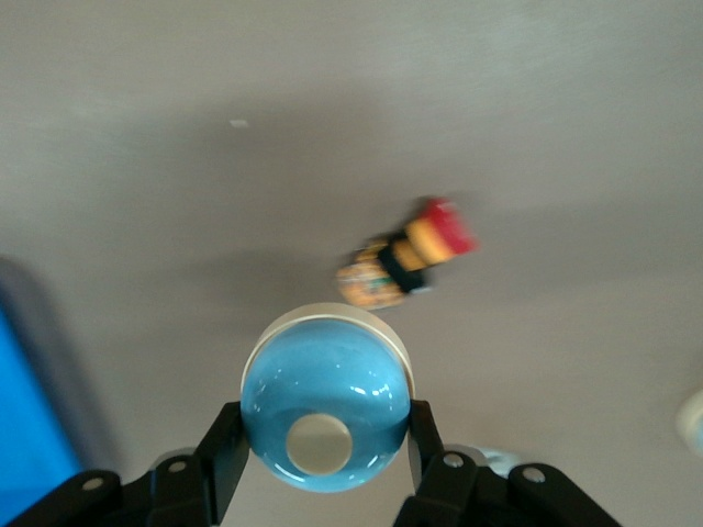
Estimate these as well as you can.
1. Say which is more distant from the camera: the surface at x=212, y=236 or the surface at x=314, y=477.
(A) the surface at x=314, y=477 (B) the surface at x=212, y=236
B
2. Estimate how far from the lens the surface at x=688, y=282 is.
(A) 44.7 cm (B) 73.6 cm (C) 27.2 cm
C
3. Need depth of the surface at x=257, y=329 from the camera.
(A) 30.2 cm (B) 21.5 cm (C) 15.3 cm
A
4. Give the depth of the surface at x=263, y=504 relative to the camera.
(A) 36.8 cm (B) 109.0 cm (C) 63.4 cm
A
5. Is the surface at x=639, y=446 set back farther from the camera than the surface at x=331, y=232?
(A) No (B) Yes
B
6. How far is the surface at x=639, y=446 away from the surface at x=688, y=282?
(A) 13.8 cm (B) 25.8 cm
A
